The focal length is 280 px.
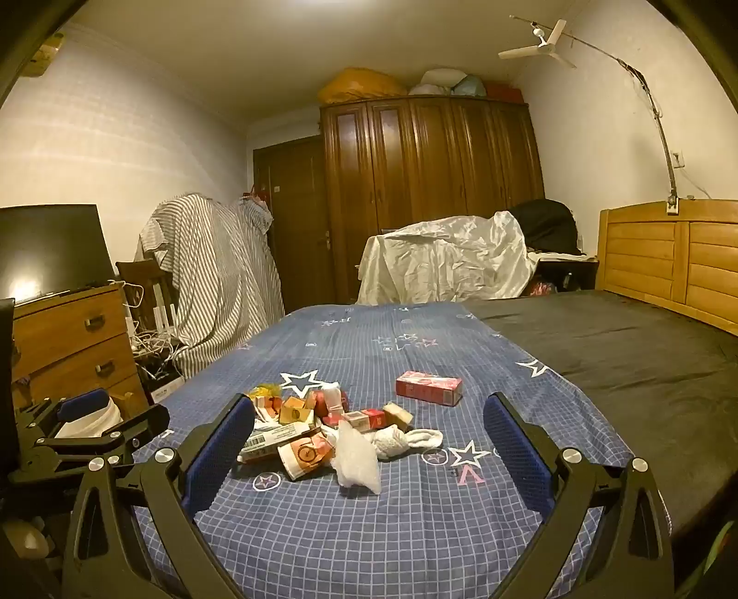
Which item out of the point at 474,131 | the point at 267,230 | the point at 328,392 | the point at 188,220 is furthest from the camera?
the point at 267,230

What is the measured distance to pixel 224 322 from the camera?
4.857 ft

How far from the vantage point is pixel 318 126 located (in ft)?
7.827

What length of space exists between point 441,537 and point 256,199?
2917 mm

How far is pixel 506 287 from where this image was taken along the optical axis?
1539mm

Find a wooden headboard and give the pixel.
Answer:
(668, 258)

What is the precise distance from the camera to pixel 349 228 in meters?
2.167

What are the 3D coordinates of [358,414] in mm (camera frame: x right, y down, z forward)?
(-18, 156, 438)

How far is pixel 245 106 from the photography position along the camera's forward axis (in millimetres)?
2023

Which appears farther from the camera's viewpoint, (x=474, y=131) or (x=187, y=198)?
(x=474, y=131)

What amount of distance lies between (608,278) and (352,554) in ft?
5.930

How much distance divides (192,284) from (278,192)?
5.516 ft

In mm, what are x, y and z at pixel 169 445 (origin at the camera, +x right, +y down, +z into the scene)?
(-324, 210, 343)

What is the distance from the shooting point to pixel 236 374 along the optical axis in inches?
26.40

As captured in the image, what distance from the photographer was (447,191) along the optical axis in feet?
6.711

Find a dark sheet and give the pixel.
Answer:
(621, 349)

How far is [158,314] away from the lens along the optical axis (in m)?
1.277

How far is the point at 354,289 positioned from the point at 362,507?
6.666 feet

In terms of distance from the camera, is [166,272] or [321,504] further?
[166,272]
